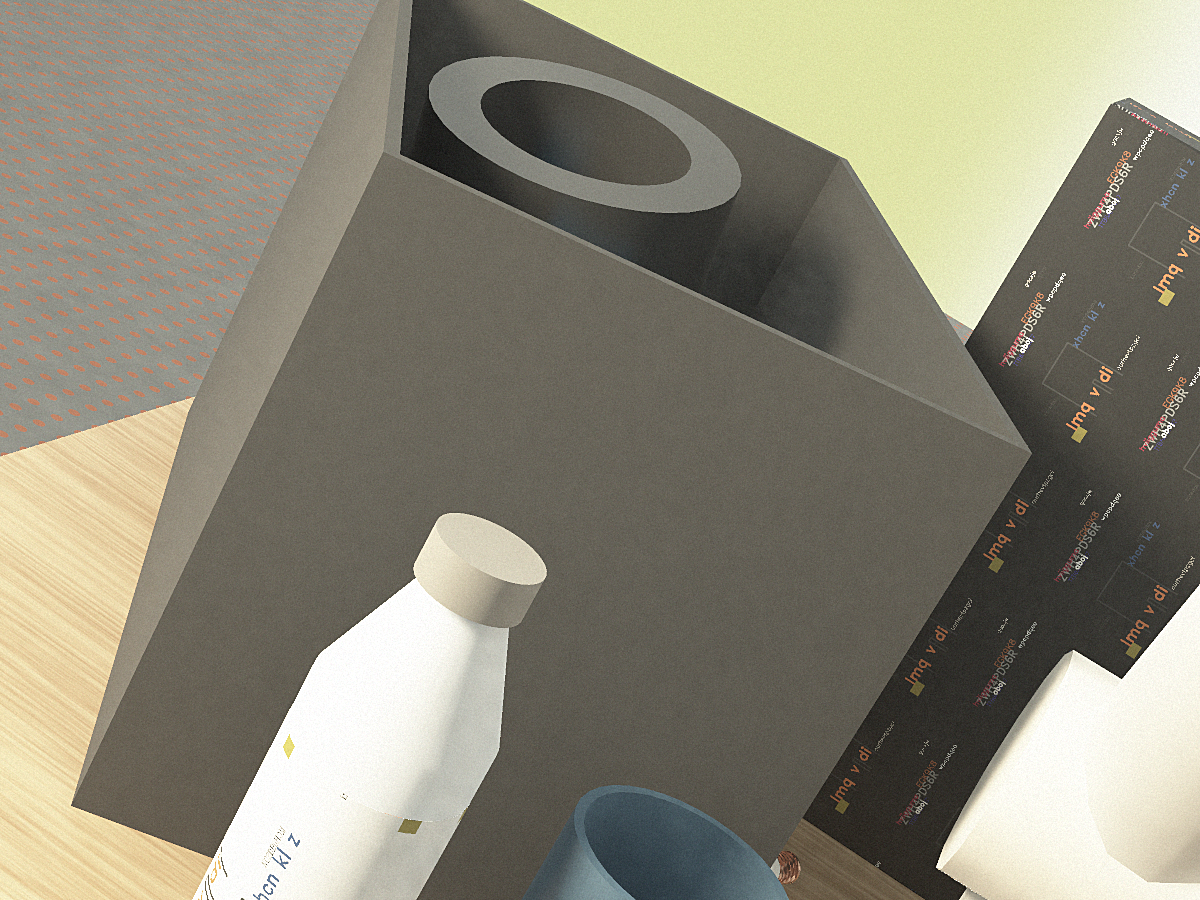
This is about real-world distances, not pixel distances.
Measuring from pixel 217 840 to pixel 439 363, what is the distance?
0.17 meters

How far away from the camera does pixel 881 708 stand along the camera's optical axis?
2.656 ft

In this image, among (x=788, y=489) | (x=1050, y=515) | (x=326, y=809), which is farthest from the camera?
(x=1050, y=515)

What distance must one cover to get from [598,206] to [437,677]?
220 millimetres

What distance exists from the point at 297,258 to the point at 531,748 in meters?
0.17

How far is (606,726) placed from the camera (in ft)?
2.02

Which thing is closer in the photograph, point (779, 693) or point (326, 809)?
point (326, 809)

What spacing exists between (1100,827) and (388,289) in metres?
0.26

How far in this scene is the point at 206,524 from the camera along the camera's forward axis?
0.58 m

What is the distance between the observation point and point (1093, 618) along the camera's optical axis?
77.5 centimetres

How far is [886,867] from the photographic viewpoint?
2.695ft

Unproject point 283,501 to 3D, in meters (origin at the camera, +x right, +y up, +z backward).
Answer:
(-0.088, -0.014, -0.578)

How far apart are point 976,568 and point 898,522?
20.3 cm

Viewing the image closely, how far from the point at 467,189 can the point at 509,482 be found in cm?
8.5

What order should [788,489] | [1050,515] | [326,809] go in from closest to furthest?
[326,809] < [788,489] < [1050,515]

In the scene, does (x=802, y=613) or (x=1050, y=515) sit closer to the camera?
(x=802, y=613)

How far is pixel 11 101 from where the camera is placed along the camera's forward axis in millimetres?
3254

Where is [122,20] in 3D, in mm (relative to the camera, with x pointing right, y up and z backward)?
(-903, 812, -3942)

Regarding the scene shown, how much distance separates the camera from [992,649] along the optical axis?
790 millimetres

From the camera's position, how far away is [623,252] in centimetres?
68.5

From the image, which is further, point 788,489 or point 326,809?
point 788,489

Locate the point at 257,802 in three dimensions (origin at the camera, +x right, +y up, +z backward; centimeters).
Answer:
(-8.6, -8.9, -52.4)

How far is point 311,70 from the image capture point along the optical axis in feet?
14.05
